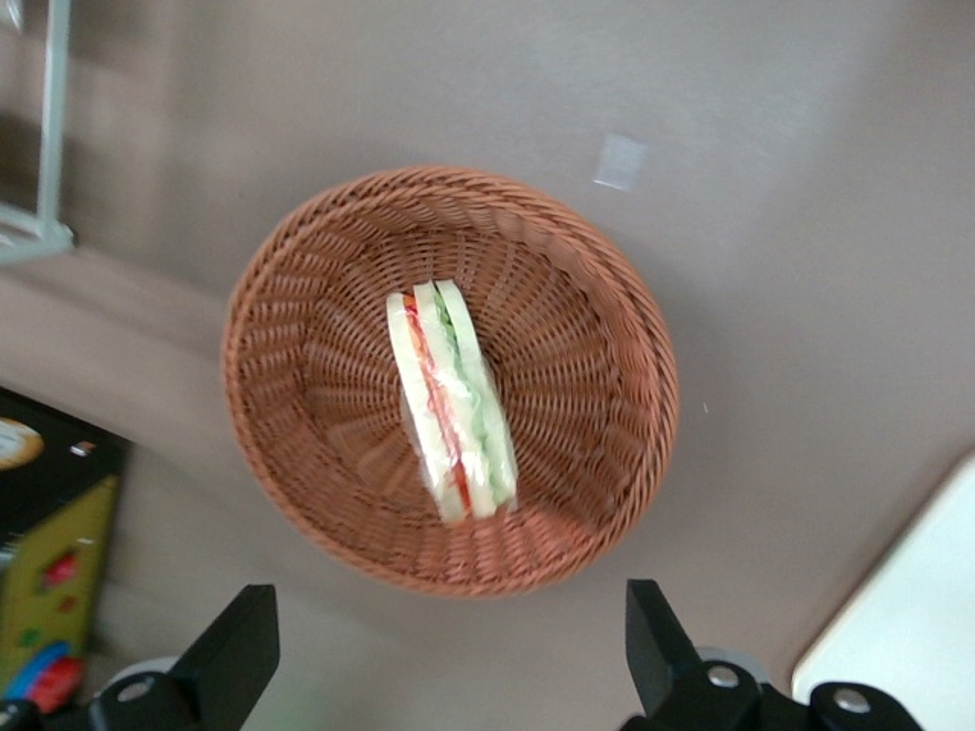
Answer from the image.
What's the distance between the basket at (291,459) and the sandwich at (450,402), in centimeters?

around 15.6 centimeters

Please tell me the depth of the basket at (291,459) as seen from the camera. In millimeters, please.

around 428 millimeters

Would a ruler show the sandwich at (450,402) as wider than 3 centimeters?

yep

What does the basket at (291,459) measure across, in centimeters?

around 28.9 centimeters

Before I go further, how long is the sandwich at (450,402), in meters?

around 0.147 meters

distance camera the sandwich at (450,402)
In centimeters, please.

around 34.2 centimeters

